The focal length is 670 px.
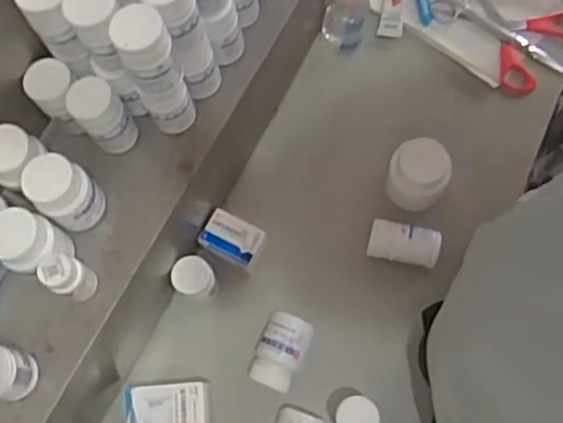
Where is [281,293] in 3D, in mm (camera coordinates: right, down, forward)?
(0, 73, 592)

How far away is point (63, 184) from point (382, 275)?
0.934 ft

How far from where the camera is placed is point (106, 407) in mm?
576

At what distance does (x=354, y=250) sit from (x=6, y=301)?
0.29 metres

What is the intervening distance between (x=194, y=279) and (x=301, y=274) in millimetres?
98

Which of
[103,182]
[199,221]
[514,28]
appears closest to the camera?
[103,182]

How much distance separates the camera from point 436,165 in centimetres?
56.9

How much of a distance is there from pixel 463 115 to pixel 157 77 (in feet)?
1.07

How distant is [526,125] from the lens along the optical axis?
62.7 cm

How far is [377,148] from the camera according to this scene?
621mm

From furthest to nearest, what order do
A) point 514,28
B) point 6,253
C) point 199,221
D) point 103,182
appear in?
point 514,28 > point 199,221 > point 103,182 > point 6,253

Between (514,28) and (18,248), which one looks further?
(514,28)

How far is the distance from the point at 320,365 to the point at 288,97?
258 mm

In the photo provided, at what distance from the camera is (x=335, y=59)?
0.66 meters

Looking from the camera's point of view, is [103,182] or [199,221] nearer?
[103,182]

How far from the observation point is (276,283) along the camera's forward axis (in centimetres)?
59.3

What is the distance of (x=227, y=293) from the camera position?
0.60m

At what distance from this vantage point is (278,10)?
0.56 meters

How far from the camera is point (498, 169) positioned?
0.61m

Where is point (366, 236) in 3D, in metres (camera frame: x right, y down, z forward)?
(0.076, 0.022, 0.594)

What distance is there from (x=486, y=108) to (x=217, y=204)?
0.895 feet

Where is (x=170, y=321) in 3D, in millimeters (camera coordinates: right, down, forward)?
(-100, 99, 600)

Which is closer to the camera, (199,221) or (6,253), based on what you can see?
(6,253)
